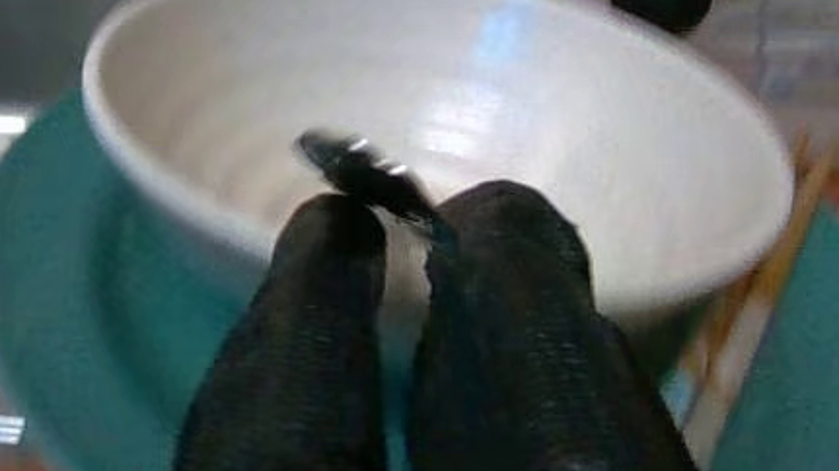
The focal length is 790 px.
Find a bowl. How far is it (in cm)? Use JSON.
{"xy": [479, 76], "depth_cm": 24.9}
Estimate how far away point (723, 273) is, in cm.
13.4
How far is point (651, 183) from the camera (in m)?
0.201
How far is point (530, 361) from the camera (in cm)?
6.4
